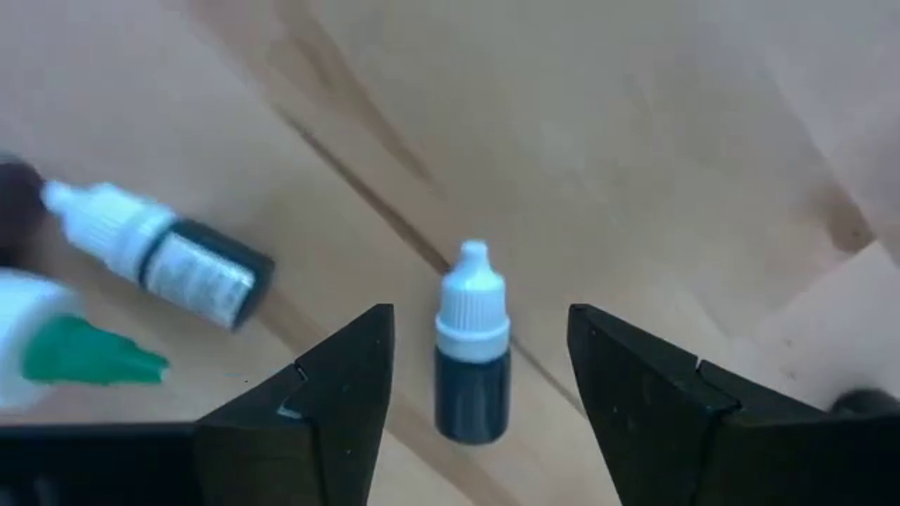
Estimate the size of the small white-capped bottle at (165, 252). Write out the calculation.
True span ≈ 5.7 cm
Opposite edges: (43, 192), (260, 299)
Span in pixels = √((260 - 43)² + (299 - 192)²) = 242 px
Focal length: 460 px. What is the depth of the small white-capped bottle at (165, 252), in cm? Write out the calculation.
Distance from the camera = focal length · true span / span in pixels = 460 · 5.7 / 242 = 10.8 cm
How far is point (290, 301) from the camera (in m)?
0.119
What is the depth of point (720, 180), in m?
0.111
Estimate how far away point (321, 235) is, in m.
0.113
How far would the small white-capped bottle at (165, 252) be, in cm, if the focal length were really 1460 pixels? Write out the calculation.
Distance from the camera = focal length · true span / span in pixels = 1460 · 5.7 / 242 = 34.4 cm
